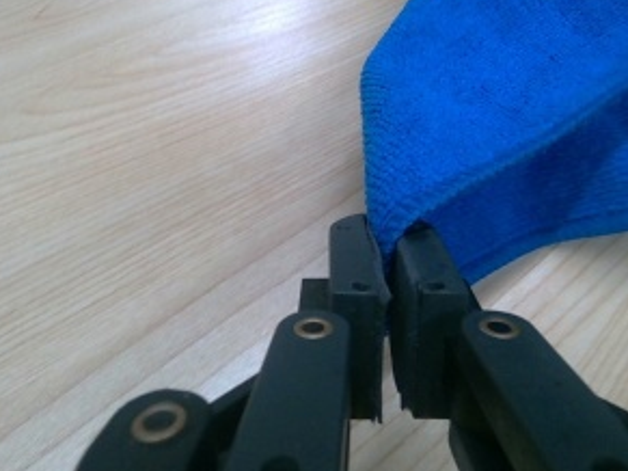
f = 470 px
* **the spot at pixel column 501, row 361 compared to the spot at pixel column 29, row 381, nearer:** The spot at pixel column 501, row 361.
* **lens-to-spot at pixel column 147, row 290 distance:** 5 inches.
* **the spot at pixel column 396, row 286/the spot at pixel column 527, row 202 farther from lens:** The spot at pixel column 527, row 202.
